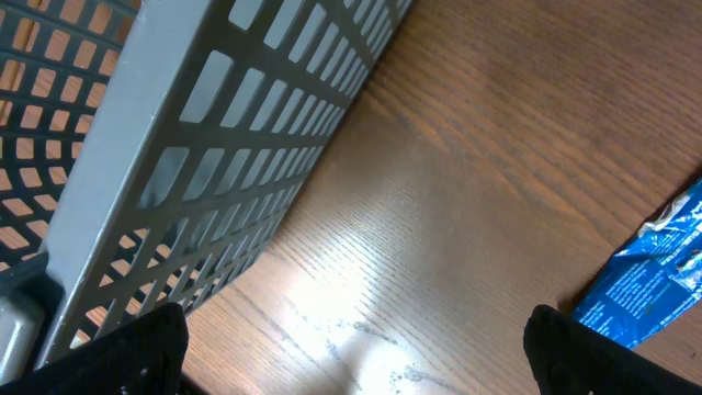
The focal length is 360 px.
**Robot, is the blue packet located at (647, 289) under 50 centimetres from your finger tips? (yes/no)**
Yes.

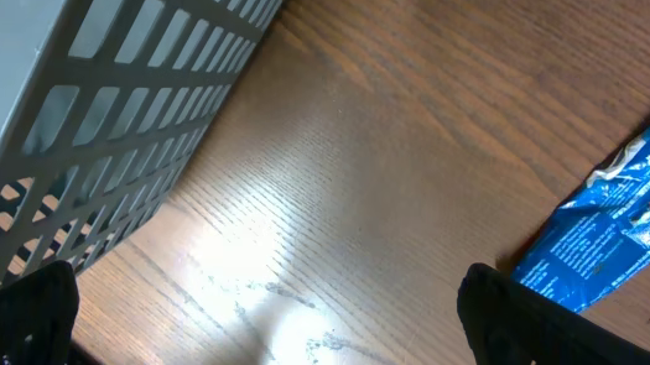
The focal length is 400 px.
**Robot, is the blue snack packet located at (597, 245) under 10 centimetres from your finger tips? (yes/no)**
No.

